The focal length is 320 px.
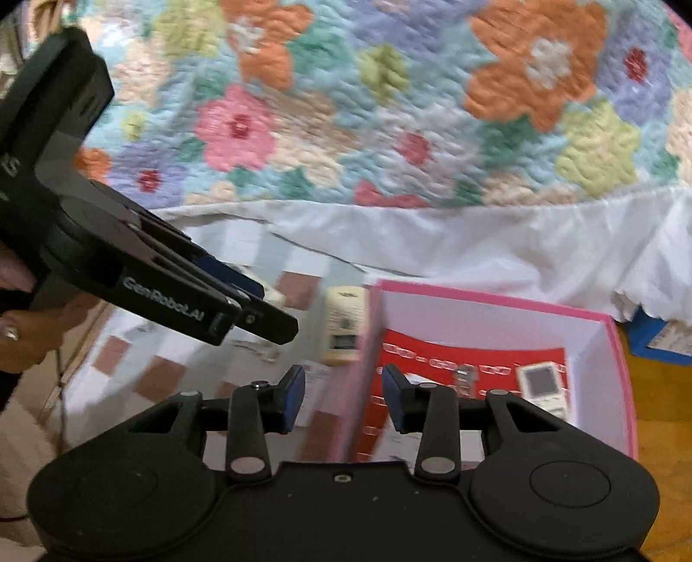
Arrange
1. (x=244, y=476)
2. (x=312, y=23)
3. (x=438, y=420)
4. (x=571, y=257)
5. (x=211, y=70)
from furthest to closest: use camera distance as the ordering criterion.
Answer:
(x=211, y=70) > (x=571, y=257) > (x=312, y=23) > (x=438, y=420) > (x=244, y=476)

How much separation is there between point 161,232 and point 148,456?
14.9 centimetres

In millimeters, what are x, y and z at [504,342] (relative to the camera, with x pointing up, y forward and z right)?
(-53, 359, 201)

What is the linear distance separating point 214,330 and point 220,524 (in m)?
0.082

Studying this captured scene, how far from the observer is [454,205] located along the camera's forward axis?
1.226ft

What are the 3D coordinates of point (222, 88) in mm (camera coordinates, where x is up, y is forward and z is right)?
(340, 412, -192)

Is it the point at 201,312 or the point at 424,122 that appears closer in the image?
the point at 201,312

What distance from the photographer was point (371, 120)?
0.324 metres

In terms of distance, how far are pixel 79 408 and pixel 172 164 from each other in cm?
44.1

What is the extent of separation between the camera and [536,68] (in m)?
0.194

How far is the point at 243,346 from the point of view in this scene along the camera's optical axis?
42.5 cm

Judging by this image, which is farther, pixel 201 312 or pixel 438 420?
pixel 201 312

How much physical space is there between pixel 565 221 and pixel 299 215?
15.02 inches

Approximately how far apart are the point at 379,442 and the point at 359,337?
0.479 ft

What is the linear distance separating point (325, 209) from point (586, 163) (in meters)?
0.365

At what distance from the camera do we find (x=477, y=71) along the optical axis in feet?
0.716

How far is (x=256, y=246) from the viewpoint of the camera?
0.544m

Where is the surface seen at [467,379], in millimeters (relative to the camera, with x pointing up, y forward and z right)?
(-95, 350, 148)

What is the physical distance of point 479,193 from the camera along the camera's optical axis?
0.345m

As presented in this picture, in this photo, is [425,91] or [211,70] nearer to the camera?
[425,91]

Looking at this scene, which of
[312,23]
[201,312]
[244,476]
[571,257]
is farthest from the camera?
[571,257]

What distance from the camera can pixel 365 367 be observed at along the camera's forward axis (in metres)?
0.306

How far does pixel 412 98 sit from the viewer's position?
0.899 feet
